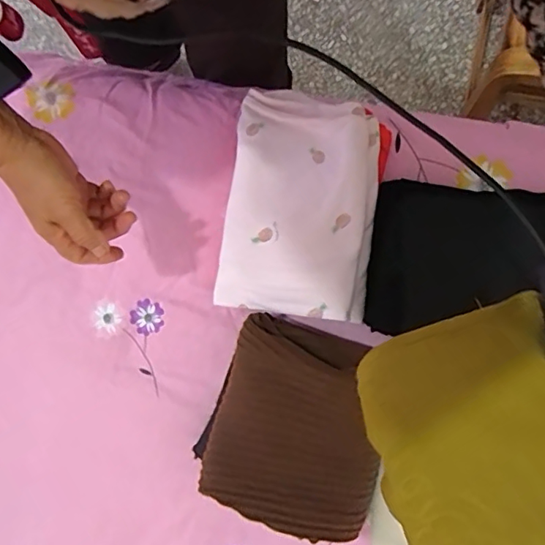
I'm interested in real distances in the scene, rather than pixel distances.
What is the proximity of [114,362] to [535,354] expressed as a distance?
540 mm

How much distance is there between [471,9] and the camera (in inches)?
45.42

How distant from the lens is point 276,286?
60.3 cm

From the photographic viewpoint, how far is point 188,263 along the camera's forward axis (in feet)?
2.26

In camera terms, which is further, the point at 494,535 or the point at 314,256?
the point at 314,256

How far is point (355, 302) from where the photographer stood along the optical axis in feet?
1.96

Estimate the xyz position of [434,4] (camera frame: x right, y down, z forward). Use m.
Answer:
(0.387, -0.641, 1.204)

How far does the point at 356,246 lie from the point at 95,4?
14.97 inches

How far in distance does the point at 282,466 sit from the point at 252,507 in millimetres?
49

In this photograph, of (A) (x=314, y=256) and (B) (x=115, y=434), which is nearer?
(A) (x=314, y=256)

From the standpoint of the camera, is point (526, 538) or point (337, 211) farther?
point (337, 211)

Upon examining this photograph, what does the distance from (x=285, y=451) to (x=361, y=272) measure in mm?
211

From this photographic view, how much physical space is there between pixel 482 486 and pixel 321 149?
0.42 metres

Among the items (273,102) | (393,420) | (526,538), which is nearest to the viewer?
(526,538)

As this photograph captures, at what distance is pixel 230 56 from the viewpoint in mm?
798

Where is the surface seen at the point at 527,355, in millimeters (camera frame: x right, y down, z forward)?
(158, 52, 319)

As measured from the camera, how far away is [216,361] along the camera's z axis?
68.5cm

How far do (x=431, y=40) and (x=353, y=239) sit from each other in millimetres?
866

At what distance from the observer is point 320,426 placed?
54.7cm

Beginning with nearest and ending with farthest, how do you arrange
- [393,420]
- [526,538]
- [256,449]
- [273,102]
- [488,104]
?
[526,538], [393,420], [256,449], [273,102], [488,104]

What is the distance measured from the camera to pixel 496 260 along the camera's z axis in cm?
56.6

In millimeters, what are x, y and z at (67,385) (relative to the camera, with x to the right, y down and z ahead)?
(-273, 151, 715)

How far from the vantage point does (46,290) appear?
2.381 feet
